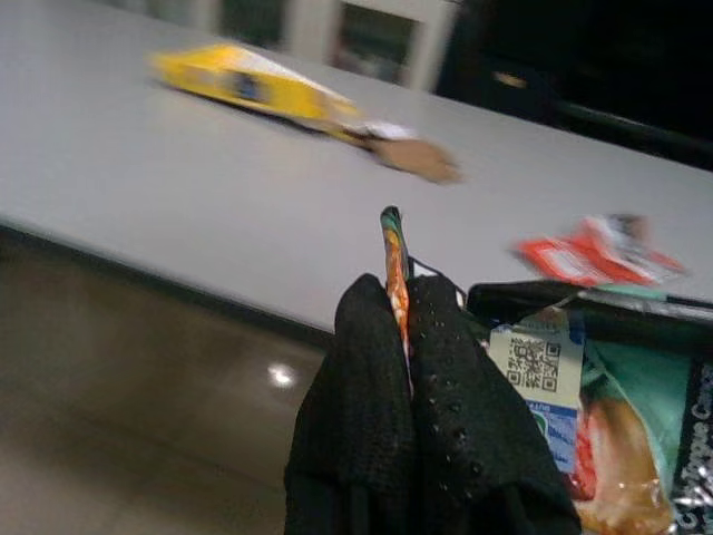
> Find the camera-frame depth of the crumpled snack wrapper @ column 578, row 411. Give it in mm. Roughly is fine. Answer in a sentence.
Relative to the camera, the crumpled snack wrapper @ column 578, row 411 sits at a depth of 102 millimeters.
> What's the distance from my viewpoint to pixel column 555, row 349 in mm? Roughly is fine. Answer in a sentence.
The range from the camera to pixel column 555, row 349 is 104 millimeters.
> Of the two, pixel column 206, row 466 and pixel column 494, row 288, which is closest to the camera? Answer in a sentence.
Checking pixel column 206, row 466 against pixel column 494, row 288, the one with less depth is pixel column 494, row 288.
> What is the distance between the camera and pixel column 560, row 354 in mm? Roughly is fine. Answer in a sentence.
The camera is separated from pixel column 560, row 354 by 104 millimeters.
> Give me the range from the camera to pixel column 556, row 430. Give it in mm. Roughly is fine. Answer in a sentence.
Relative to the camera, pixel column 556, row 430 sits at a depth of 102 millimeters.
